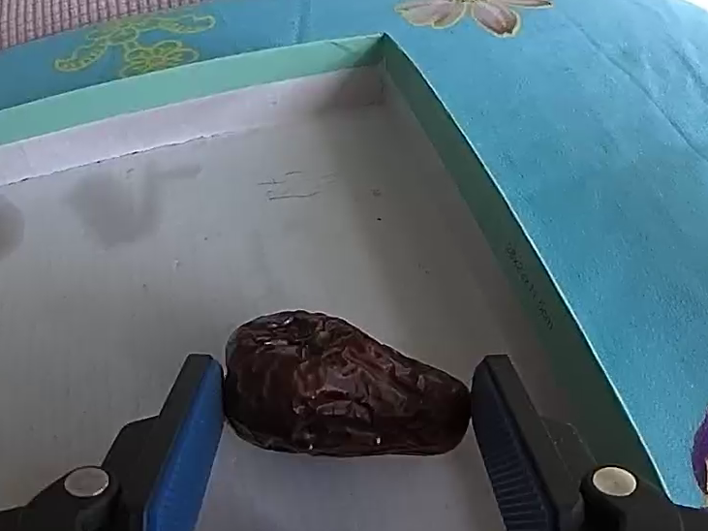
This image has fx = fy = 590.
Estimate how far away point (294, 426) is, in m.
0.12
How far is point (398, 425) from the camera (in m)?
0.12
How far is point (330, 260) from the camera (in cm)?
17.7
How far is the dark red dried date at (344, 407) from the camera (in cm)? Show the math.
Real size ≈ 2.8 cm
Edge pixels: (340, 456), (353, 325)
Size in the image = √((353 - 340)² + (456 - 325)²) = 132 px
Depth = focal length × real size / size in the image = 590 × 2.8 / 132 = 12.5 cm
